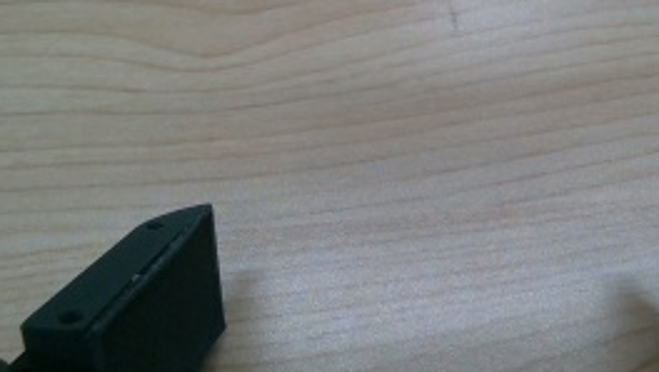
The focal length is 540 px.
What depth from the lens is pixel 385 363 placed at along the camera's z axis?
9.6 cm

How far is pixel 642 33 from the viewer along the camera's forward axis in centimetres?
12.7

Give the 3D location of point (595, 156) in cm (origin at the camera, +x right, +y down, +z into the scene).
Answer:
(5.8, -0.7, 11.2)

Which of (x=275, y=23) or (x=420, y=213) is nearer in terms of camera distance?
(x=420, y=213)

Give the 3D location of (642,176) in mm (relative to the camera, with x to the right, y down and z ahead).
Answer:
(67, -2, 109)

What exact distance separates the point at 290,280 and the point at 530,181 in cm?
5.4

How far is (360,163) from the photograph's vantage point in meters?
0.117

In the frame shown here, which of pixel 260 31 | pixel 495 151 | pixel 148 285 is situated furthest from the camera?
pixel 260 31

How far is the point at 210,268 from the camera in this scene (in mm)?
88

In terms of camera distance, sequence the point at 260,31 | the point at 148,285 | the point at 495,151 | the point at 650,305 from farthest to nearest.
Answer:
the point at 260,31, the point at 495,151, the point at 650,305, the point at 148,285

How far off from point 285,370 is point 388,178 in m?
0.044

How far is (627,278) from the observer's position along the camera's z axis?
98 millimetres

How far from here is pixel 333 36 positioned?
136 millimetres

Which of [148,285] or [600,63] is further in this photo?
[600,63]

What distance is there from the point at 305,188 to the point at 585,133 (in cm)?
6.3

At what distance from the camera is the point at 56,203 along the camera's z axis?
0.120m

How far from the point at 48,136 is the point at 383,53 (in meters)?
0.078

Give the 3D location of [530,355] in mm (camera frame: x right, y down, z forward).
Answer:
(36, 31, 94)

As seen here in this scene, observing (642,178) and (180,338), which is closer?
(180,338)

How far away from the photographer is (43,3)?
0.150 meters

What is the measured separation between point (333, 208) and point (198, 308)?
0.124 feet

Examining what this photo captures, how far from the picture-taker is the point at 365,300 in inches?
4.03
